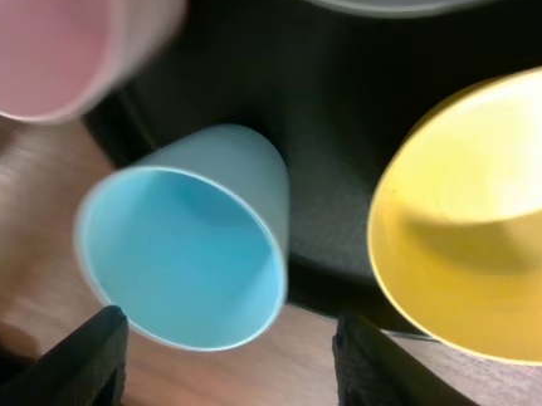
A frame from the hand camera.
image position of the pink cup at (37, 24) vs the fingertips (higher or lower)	higher
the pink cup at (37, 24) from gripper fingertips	13cm
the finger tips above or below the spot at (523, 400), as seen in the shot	above
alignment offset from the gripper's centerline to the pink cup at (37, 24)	left by 7cm, up by 6cm
